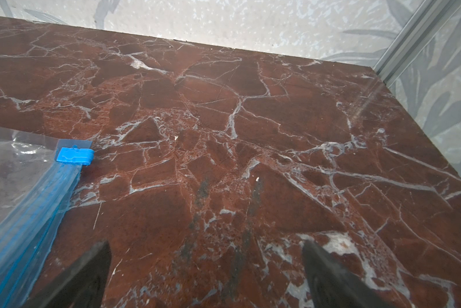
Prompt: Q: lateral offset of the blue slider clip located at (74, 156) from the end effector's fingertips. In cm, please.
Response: left: 12.6 centimeters

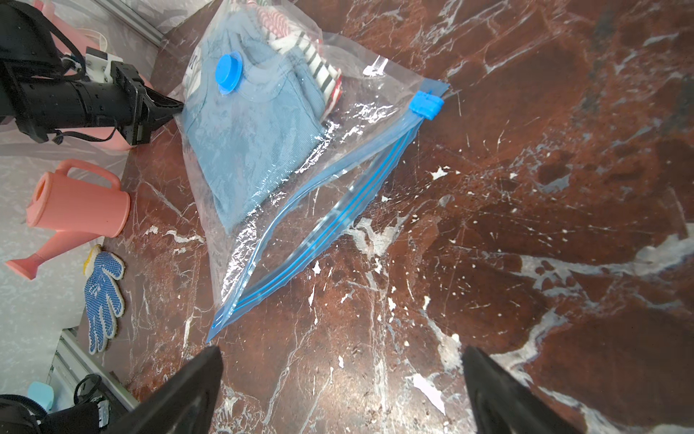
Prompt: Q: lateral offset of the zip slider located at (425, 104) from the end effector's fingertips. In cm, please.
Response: right: 6.9 centimeters

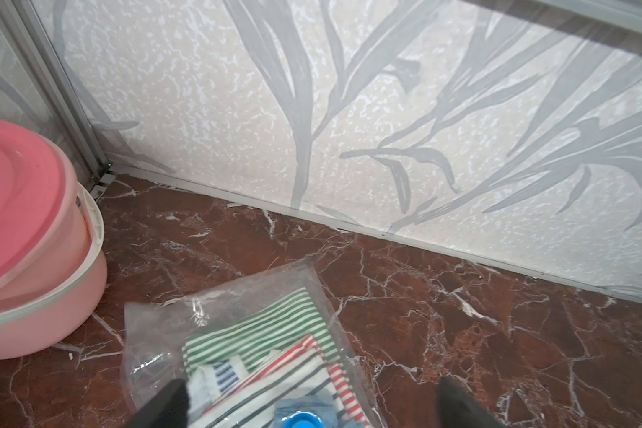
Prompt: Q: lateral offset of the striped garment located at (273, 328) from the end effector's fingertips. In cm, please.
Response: left: 5.1 centimeters

